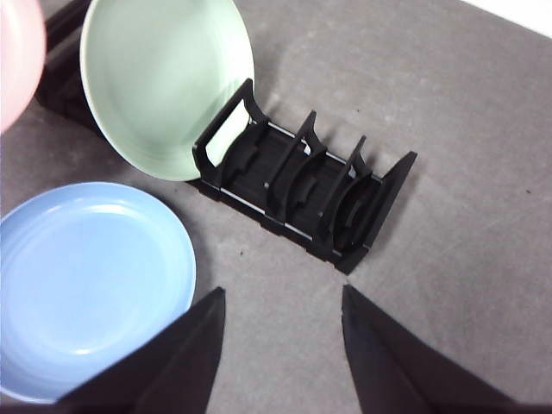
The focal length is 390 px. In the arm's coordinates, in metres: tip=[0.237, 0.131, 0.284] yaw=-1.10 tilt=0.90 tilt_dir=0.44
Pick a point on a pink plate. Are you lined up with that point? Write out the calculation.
Pink plate: pixel (23, 34)
Spot straight below the gripper: (269, 385)
Gap right in the image: about -0.182 m
Gap up in the image: about 0.206 m
Image right, in the arm's axes = (cos(yaw), sin(yaw)) = (cos(-1.10), sin(-1.10)) = (0.454, -0.891)
Image up, in the arm's axes = (-sin(yaw), cos(yaw)) = (0.891, 0.454)
Move = gap right * image right + gap up * image up = -0.182 * (0.454, -0.891) + 0.206 * (0.891, 0.454) = (0.101, 0.256) m
Goal = tip + move = (0.237, 0.131) + (0.101, 0.256) = (0.338, 0.387) m
Distance to move = sqrt(0.101^2 + 0.256^2) = 0.275 m
Lined up (within 0.02 m)? 0.275 >= 0.02, so no
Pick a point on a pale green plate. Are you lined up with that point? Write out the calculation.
Pale green plate: pixel (164, 62)
Spot straight below the gripper: (269, 385)
Gap right in the image: about -0.110 m
Gap up in the image: about 0.275 m
Image right, in the arm's axes = (cos(yaw), sin(yaw)) = (cos(-1.10), sin(-1.10)) = (0.454, -0.891)
Image up, in the arm's axes = (-sin(yaw), cos(yaw)) = (0.891, 0.454)
Move = gap right * image right + gap up * image up = -0.110 * (0.454, -0.891) + 0.275 * (0.891, 0.454) = (0.195, 0.223) m
Goal = tip + move = (0.237, 0.131) + (0.195, 0.223) = (0.432, 0.354) m
Distance to move = sqrt(0.195^2 + 0.223^2) = 0.296 m
Lined up (within 0.02 m)? 0.296 >= 0.02, so no
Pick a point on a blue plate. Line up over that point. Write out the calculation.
Blue plate: pixel (98, 263)
Spot straight below the gripper: (269, 385)
Gap right in the image: about -0.169 m
Gap up in the image: about 0.105 m
Image right, in the arm's axes = (cos(yaw), sin(yaw)) = (cos(-1.10), sin(-1.10)) = (0.454, -0.891)
Image up, in the arm's axes = (-sin(yaw), cos(yaw)) = (0.891, 0.454)
Move = gap right * image right + gap up * image up = -0.169 * (0.454, -0.891) + 0.105 * (0.891, 0.454) = (0.017, 0.198) m
Goal = tip + move = (0.237, 0.131) + (0.017, 0.198) = (0.254, 0.329) m
Distance to move = sqrt(0.017^2 + 0.198^2) = 0.199 m
Already lined up (within 0.02 m)? 0.199 >= 0.02, so no
